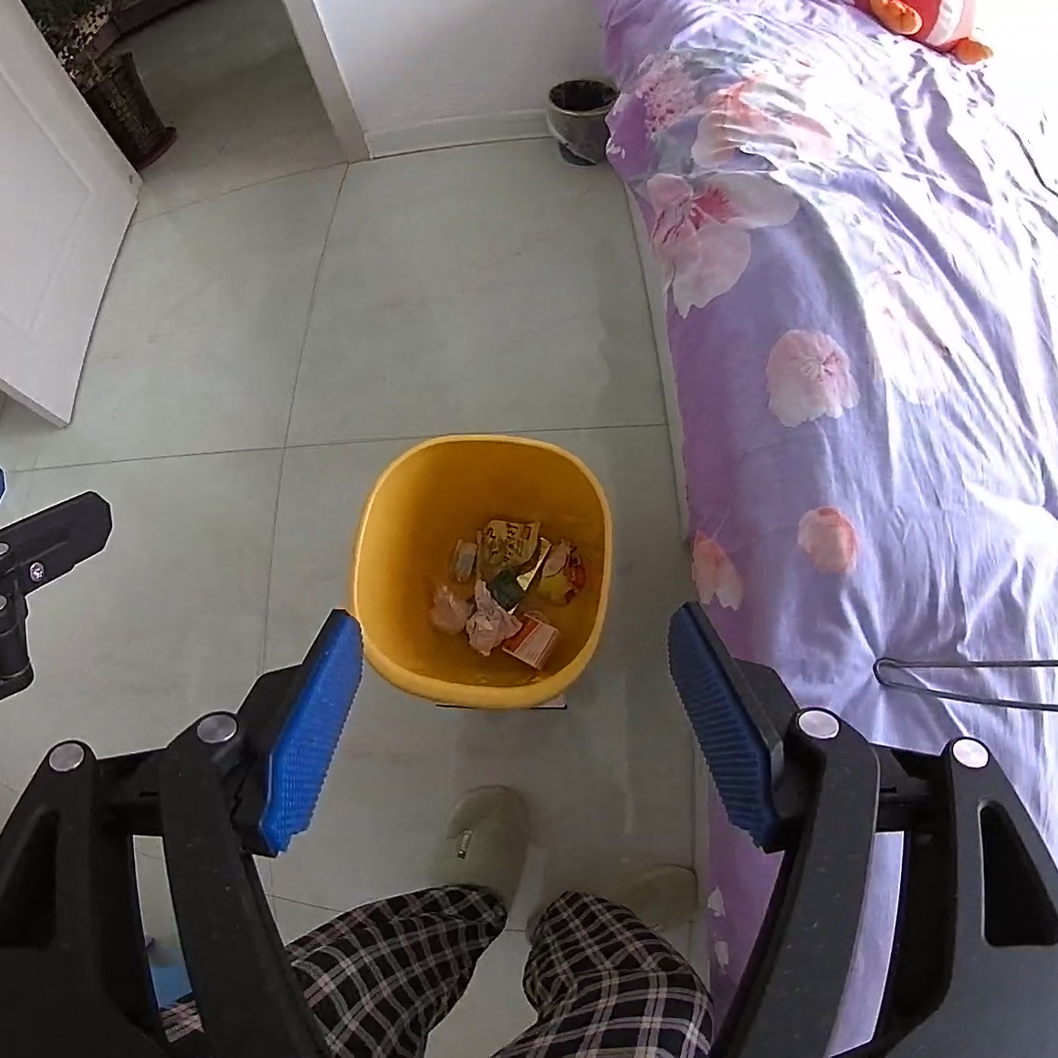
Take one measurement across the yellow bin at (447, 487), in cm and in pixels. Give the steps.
Physical size: about 23.0 cm
Edges: (465, 706), (498, 436)
Size in the image = sqrt((498 - 465)^2 + (706 - 436)^2) = 272 px
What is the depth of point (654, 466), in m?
0.871
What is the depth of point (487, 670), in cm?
59.9
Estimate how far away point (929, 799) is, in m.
0.063
